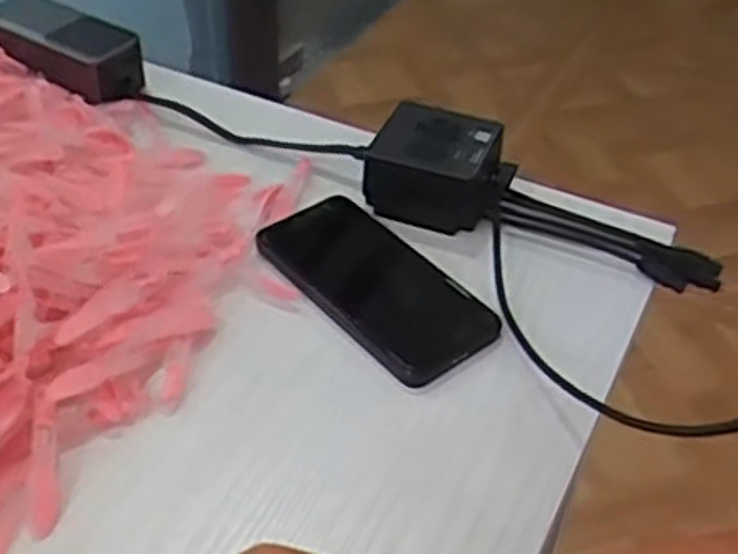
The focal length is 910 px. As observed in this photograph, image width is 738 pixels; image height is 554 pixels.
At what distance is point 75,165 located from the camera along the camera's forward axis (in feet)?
2.03

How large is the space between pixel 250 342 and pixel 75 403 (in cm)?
10.3

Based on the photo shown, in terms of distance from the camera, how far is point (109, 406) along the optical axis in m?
0.48

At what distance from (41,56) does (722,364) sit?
137.8 centimetres

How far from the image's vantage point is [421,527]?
1.459 feet

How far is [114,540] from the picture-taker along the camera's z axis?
1.435ft

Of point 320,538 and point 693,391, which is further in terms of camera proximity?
point 693,391

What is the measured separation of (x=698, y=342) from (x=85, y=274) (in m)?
1.41

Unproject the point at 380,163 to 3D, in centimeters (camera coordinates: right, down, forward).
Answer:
(0.8, -7.5, 59.9)

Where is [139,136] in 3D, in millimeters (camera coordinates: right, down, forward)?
(-169, -104, 671)

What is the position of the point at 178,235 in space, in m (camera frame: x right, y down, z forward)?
(-0.120, -0.026, 0.574)

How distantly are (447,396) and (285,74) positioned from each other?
2025 mm

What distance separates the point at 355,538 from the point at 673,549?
149mm

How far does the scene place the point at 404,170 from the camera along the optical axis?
0.60 m

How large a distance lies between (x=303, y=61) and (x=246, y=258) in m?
1.91

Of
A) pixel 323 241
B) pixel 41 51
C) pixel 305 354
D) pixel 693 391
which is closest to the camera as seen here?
pixel 305 354

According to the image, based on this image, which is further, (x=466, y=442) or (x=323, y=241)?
(x=323, y=241)

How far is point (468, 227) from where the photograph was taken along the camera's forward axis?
617mm

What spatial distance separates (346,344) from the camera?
1.735 ft

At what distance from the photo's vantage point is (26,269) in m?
0.48

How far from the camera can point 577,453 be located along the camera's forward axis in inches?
18.92

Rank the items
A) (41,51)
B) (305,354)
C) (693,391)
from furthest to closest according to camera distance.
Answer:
(693,391) > (41,51) > (305,354)

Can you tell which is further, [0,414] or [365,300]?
[365,300]
